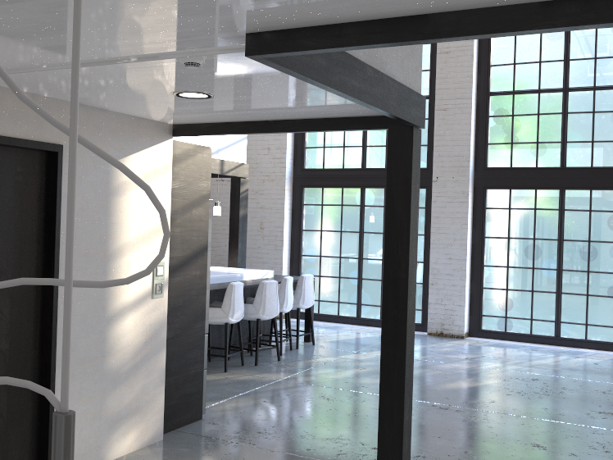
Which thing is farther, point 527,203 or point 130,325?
point 527,203

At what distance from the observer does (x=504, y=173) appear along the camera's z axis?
1069 cm

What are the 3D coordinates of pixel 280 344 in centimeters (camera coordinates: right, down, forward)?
(-31, 138, 875)

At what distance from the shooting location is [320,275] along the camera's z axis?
12.0 metres

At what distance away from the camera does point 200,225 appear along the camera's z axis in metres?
5.72

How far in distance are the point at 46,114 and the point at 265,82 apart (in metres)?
3.19

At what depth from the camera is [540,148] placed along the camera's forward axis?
10.5 meters

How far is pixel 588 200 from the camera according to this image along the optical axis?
33.6 feet

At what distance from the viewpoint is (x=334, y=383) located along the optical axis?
289 inches

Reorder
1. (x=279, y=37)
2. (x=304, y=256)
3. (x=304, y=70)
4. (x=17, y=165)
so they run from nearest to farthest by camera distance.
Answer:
(x=279, y=37) < (x=304, y=70) < (x=17, y=165) < (x=304, y=256)

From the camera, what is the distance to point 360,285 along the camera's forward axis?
1170cm

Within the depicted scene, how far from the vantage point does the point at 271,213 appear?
1209 centimetres

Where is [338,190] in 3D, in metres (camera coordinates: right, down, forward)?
(0.51, -0.64, 11.92)

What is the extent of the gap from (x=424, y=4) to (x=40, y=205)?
2.80 m

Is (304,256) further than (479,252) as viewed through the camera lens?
Yes

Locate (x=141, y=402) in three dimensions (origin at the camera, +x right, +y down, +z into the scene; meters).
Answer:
(-1.15, 1.19, 5.01)

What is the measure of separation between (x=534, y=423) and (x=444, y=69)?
6.16 metres

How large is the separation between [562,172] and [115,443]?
25.3 ft

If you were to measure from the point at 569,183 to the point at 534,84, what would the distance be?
153 centimetres

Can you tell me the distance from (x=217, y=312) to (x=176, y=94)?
4.09 metres

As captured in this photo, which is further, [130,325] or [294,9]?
[130,325]

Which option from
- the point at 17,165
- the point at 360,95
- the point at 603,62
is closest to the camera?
the point at 360,95

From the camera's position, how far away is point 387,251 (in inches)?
172
